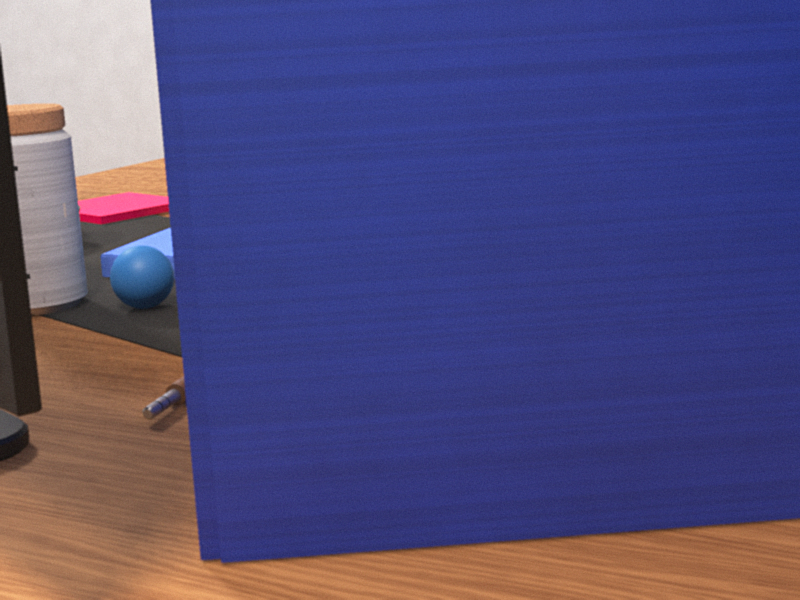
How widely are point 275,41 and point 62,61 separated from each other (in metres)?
4.490

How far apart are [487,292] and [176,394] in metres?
0.245

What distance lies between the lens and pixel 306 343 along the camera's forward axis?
47.0 centimetres

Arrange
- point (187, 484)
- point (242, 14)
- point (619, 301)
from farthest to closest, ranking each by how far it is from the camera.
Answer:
point (187, 484) → point (619, 301) → point (242, 14)

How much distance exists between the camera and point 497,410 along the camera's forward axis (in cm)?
48.0

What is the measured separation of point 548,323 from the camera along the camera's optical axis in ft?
1.556

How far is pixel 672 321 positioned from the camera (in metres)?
0.477

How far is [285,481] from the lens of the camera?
48.0cm

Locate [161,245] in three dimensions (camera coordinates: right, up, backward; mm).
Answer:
(-172, 39, -1002)

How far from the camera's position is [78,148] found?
15.730ft

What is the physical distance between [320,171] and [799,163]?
16.1 cm

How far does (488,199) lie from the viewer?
0.463m

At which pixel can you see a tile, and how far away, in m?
(121, 207), 1.244 m

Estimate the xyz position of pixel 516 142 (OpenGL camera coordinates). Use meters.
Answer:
(0.039, 0.052, -0.459)

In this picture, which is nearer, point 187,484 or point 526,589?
point 526,589

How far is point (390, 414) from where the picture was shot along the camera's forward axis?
1.566ft

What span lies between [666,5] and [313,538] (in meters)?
0.217

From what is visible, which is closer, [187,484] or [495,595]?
[495,595]
